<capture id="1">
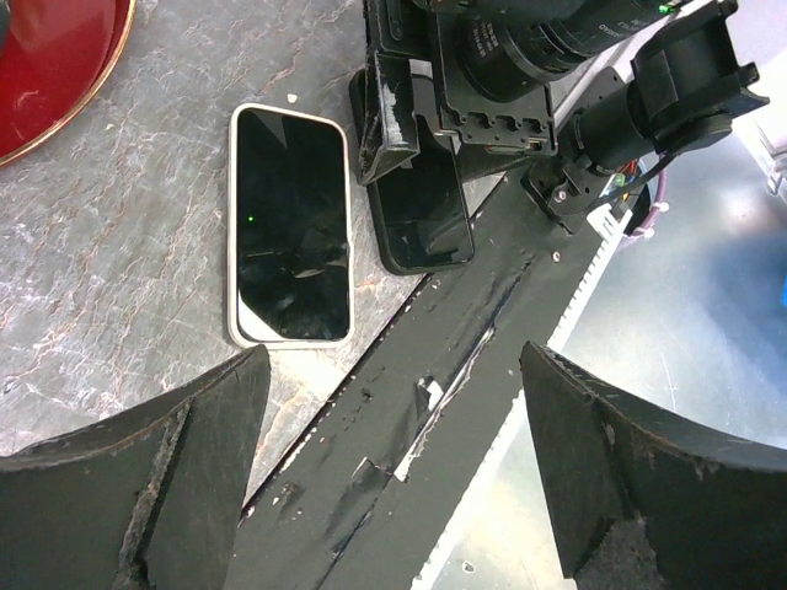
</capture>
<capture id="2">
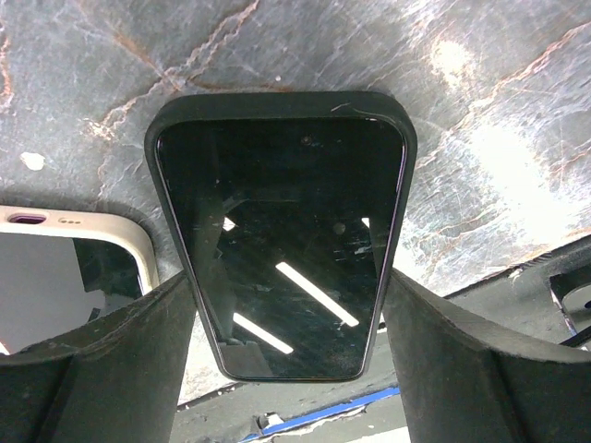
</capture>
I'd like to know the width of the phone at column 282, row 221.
73 millimetres
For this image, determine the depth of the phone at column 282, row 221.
113 millimetres
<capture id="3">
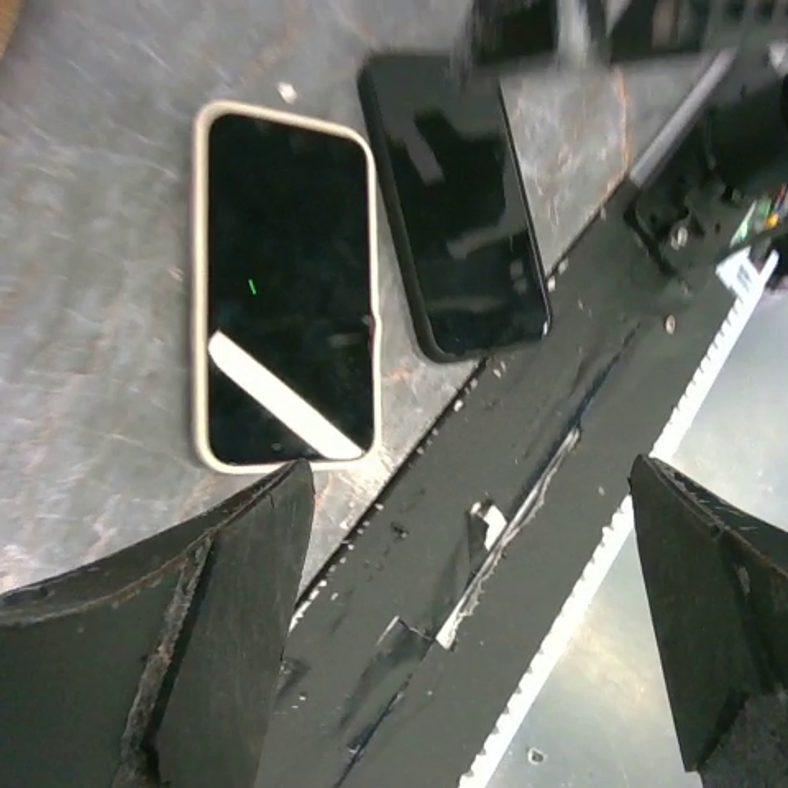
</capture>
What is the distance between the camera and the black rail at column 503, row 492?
322 millimetres
